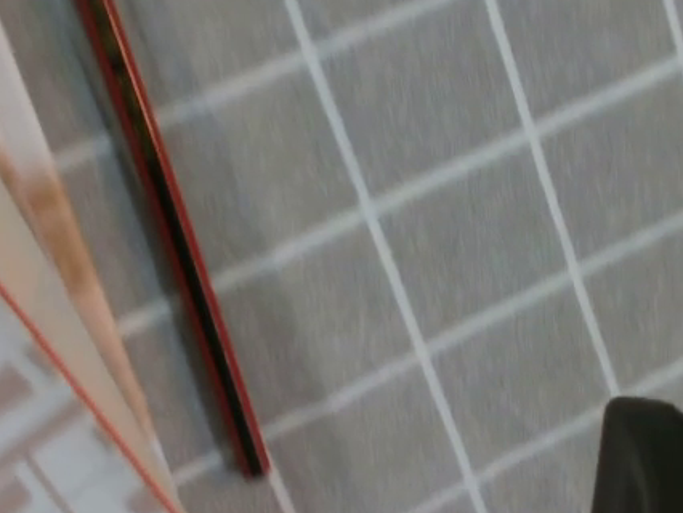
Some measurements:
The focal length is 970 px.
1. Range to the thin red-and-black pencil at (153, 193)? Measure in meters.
0.220 meters.
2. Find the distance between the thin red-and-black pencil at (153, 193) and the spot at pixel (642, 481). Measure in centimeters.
14.7 centimeters.
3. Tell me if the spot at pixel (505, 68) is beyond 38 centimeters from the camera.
No.
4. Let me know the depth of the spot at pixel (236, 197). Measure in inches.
8.9 inches.
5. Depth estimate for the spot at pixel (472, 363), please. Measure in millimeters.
251 millimeters.
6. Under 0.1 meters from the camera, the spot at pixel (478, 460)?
No.
